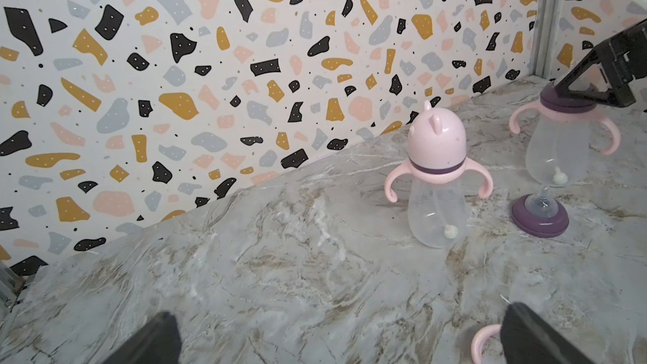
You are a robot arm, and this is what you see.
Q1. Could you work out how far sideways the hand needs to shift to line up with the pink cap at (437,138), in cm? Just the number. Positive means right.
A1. 11.4

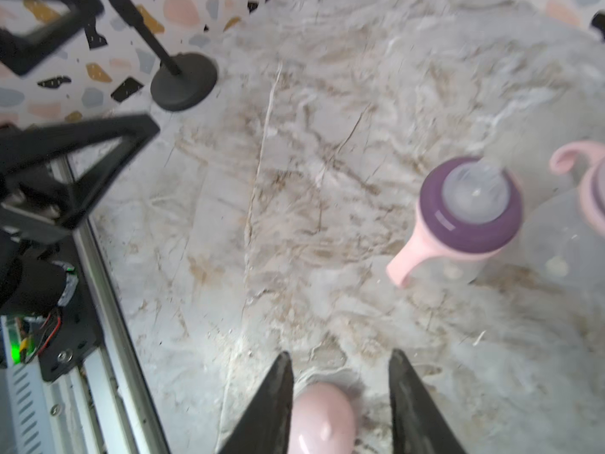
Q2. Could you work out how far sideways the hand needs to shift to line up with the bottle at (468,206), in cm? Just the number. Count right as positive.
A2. 7.9

